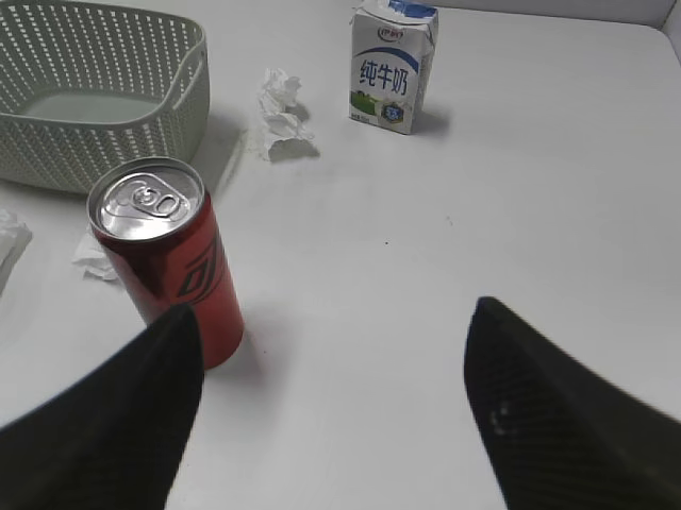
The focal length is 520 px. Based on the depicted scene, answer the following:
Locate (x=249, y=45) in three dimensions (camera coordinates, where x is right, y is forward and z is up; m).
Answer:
(-0.106, 0.594, 0.216)

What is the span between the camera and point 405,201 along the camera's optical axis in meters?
0.438

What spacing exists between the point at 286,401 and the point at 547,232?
0.781ft

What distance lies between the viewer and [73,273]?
0.402m

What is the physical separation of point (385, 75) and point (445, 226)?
0.473ft

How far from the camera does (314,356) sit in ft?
1.156

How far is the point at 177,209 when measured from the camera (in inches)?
9.67

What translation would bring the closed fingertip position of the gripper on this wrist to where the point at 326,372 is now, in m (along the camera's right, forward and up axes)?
(-0.010, 0.224, -0.065)

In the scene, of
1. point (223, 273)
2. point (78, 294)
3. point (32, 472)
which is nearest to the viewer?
point (32, 472)

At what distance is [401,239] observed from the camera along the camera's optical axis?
1.355 feet

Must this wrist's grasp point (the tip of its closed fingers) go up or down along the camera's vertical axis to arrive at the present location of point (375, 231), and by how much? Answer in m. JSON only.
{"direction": "up", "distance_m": 0.029}

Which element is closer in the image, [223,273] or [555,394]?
[555,394]

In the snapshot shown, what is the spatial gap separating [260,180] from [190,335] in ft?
1.173

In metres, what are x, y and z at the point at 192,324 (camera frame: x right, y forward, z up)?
(-0.032, 0.111, -0.019)

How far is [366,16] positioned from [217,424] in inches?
12.82

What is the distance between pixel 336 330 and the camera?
0.364 meters

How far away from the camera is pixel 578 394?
0.261 feet

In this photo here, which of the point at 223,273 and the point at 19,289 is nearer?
the point at 223,273

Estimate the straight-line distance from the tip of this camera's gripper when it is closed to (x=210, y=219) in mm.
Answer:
153

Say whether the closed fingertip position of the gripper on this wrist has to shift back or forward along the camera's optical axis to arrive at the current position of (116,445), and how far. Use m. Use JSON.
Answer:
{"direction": "back", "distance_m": 0.044}

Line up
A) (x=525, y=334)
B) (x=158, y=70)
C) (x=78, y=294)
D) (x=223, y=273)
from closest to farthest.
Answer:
(x=525, y=334) < (x=223, y=273) < (x=78, y=294) < (x=158, y=70)

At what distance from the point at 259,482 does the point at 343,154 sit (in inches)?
11.09

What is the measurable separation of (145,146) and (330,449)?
9.51 inches

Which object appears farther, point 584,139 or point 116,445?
point 584,139

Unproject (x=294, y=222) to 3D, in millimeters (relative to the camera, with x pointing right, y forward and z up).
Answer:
(-40, 427, 11)

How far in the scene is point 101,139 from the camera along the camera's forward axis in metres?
0.362

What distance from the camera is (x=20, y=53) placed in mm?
477
